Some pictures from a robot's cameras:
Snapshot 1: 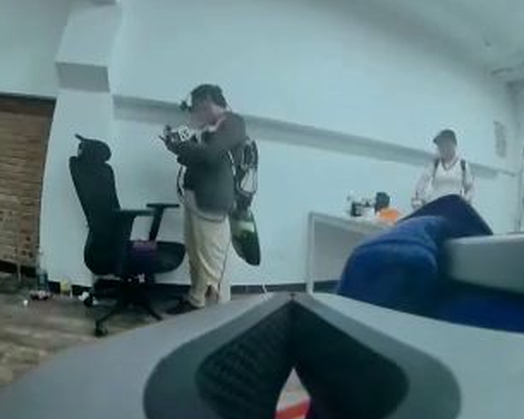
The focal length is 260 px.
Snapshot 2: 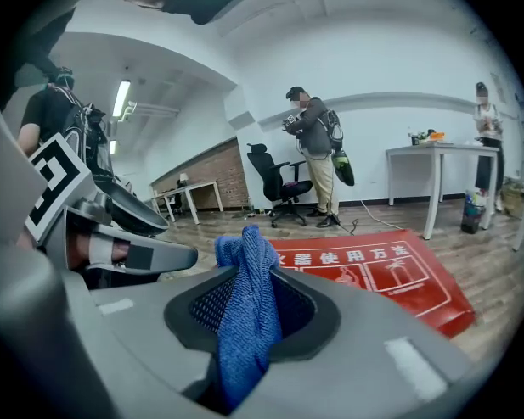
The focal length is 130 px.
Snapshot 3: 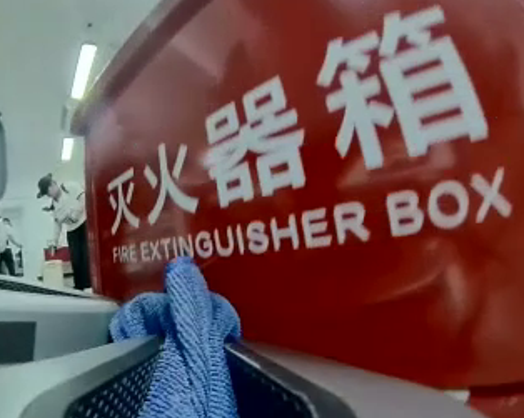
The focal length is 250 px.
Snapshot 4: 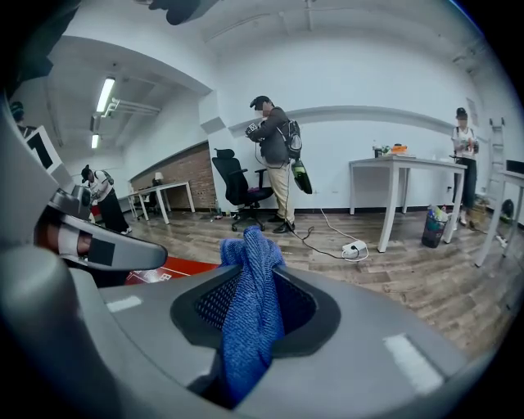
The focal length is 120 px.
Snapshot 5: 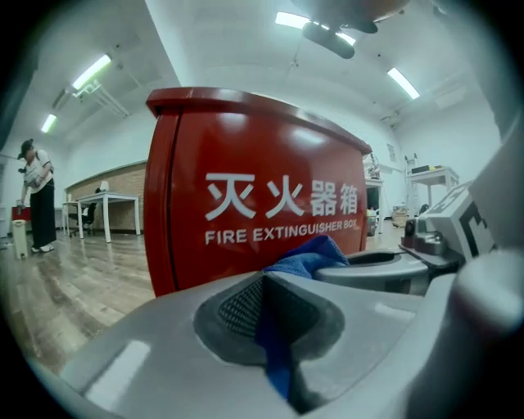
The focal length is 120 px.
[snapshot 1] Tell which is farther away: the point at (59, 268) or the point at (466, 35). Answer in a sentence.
That's the point at (466, 35).
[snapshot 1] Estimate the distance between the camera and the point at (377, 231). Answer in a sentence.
The camera is 1.39 meters from the point at (377, 231).
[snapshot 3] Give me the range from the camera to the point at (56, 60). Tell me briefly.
Roughly 2.37 meters.
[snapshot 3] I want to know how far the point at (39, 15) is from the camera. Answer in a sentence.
That's 1.68 meters.
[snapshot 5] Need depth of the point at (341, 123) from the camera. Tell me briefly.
Maybe 2.10 meters.
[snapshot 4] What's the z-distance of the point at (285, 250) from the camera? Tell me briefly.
Roughly 1.02 meters.
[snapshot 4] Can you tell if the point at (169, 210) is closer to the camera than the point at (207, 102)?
No.
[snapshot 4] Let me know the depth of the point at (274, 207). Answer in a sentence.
It's roughly 1.93 meters from the lens.
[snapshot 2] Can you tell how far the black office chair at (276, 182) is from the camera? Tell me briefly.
1.36 meters or so.
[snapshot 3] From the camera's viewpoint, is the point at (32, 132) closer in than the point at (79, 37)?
No.
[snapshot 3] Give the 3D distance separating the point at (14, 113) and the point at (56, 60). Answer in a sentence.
I get 1.65 meters.
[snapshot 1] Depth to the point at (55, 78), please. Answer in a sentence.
The point at (55, 78) sits about 1.53 meters away.
